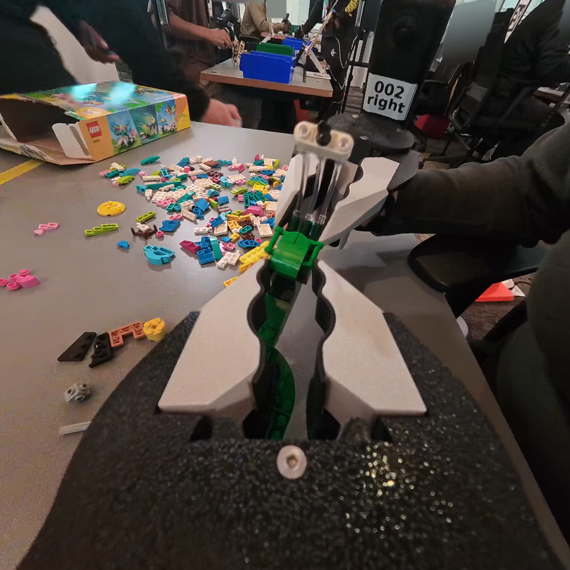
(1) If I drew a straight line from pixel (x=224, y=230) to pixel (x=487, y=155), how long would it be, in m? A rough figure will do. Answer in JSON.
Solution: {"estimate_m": 3.1}
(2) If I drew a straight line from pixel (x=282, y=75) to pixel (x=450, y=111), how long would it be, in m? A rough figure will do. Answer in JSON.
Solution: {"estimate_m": 1.8}
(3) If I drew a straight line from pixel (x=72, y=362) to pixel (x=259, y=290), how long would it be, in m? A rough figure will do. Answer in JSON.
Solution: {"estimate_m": 0.2}
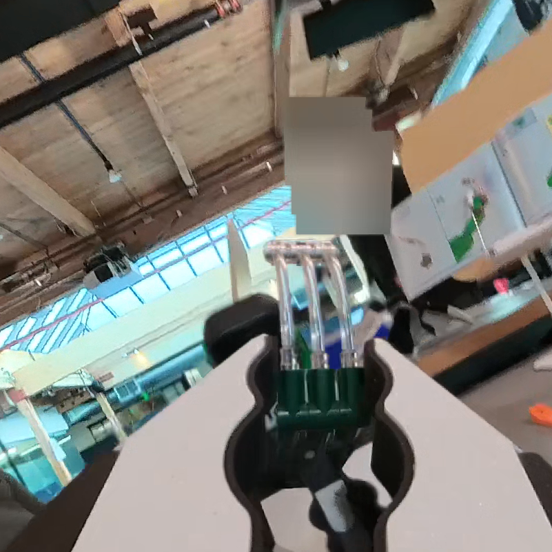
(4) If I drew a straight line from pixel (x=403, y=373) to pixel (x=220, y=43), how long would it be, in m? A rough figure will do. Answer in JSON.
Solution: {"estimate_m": 5.3}
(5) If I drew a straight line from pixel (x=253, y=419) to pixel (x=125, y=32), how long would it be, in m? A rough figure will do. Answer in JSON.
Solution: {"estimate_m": 4.2}
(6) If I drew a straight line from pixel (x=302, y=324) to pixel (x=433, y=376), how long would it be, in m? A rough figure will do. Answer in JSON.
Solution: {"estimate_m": 0.7}
